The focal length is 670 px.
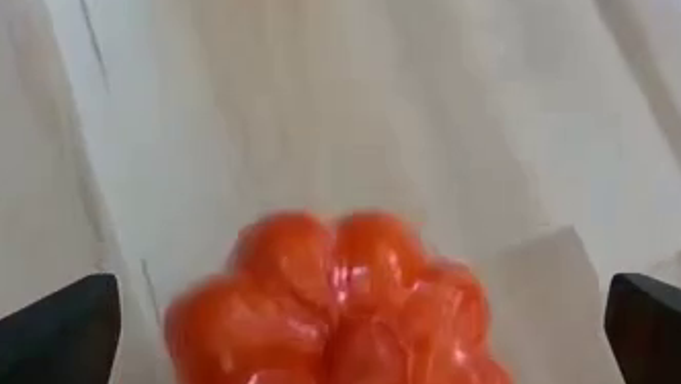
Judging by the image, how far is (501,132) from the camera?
0.719 feet

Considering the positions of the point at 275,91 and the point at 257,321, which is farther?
the point at 275,91

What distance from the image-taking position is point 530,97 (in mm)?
224

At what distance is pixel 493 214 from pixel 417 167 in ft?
0.092

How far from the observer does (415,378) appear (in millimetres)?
139

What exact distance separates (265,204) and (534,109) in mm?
94

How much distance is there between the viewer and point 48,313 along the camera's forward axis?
0.086 metres

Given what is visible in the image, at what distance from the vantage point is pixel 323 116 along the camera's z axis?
0.698 feet

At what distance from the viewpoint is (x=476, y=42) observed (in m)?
0.227

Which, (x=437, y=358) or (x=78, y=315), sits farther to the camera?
(x=437, y=358)

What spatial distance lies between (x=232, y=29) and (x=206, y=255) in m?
0.075

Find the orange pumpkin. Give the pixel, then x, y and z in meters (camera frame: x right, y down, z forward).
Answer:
(337,370), at (-0.001, 0.036, 0.136)

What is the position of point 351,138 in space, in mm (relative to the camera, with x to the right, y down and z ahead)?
(3, -17, 212)

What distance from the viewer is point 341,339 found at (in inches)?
5.42

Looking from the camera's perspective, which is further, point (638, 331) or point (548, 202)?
point (548, 202)

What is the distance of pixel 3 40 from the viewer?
20.6 centimetres

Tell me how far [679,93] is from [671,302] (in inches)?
6.33

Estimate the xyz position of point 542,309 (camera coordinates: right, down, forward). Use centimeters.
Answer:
(6.1, 3.6, 20.5)
